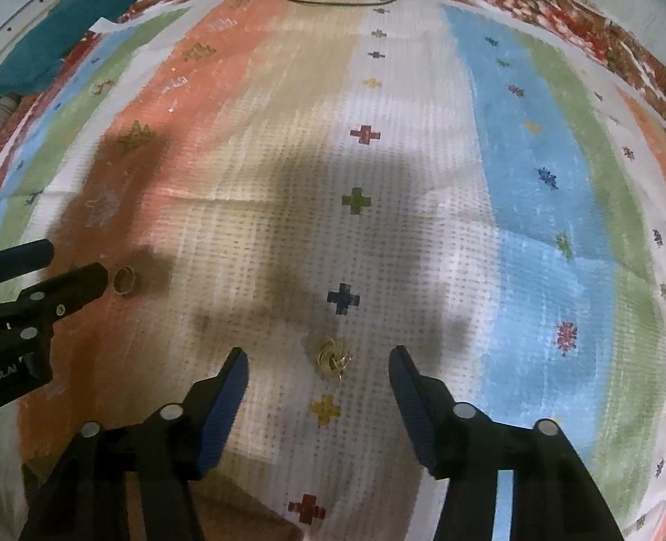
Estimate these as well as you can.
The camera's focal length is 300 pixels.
The spot at pixel (212, 246) has a depth from the camera of 163 millimetres.
The spot at pixel (212, 246) lies at a distance from the spot at pixel (565, 406) of about 234 millimetres.
The spot at pixel (312, 525) has a depth from the camera of 112 millimetres.
The spot at pixel (172, 419) lies at a distance from the spot at pixel (413, 458) of about 113 millimetres.
